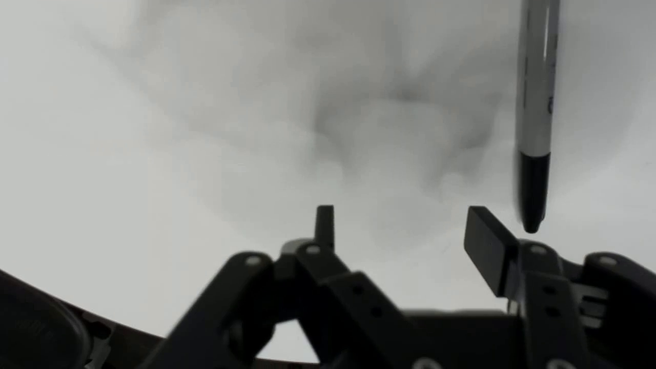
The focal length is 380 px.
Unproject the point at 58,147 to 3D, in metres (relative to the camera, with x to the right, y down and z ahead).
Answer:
(-0.163, -0.023, 0.225)

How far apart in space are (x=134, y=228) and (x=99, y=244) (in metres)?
0.036

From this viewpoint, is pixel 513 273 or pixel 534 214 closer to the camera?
pixel 513 273

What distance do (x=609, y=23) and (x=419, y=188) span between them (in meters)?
0.109

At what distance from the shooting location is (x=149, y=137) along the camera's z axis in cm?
21.3

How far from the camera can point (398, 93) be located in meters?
0.181

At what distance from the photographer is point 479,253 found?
0.151 meters

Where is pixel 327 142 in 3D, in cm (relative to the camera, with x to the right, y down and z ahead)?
(-0.2, -2.3, 20.1)

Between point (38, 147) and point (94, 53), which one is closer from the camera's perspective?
point (94, 53)

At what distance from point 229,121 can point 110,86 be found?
0.212ft

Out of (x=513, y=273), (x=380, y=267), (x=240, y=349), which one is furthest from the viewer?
(x=380, y=267)

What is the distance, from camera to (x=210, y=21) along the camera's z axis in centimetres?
17.3

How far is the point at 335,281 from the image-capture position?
99mm

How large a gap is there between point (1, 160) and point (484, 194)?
29.2 centimetres

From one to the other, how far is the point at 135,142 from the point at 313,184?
0.346 ft

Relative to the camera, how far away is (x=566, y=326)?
8.1cm

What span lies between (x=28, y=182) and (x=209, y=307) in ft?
0.733

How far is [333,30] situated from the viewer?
0.553 feet

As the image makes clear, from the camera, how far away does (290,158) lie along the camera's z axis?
209mm

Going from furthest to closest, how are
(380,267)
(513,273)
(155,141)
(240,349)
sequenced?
(380,267) > (155,141) > (513,273) > (240,349)

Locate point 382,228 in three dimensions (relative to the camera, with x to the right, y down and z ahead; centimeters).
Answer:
(3.2, 2.6, 22.9)

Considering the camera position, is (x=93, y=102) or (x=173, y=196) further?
(x=173, y=196)

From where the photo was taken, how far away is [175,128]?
208 millimetres
